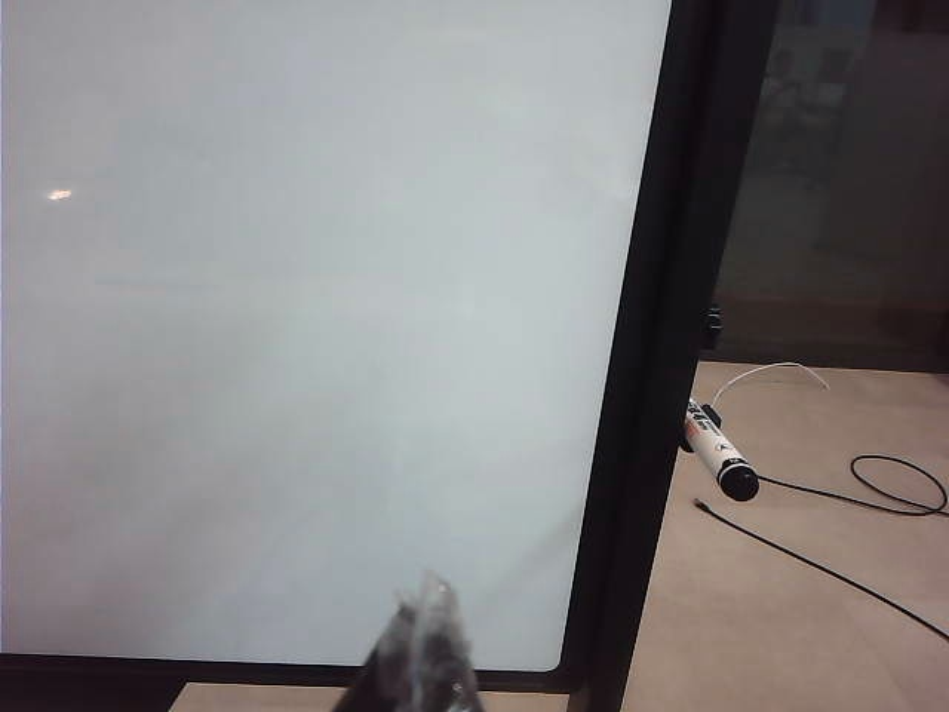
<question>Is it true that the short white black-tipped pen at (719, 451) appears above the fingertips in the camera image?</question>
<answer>Yes.</answer>
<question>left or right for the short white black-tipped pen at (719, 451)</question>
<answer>Right for the short white black-tipped pen at (719, 451).</answer>
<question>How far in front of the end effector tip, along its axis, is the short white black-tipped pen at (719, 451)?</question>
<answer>6.5 inches ahead.</answer>
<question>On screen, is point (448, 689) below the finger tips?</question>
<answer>Yes.</answer>
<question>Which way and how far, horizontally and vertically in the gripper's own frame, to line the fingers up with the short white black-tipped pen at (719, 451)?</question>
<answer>Shift 4.2 inches right and 4.2 inches down.</answer>
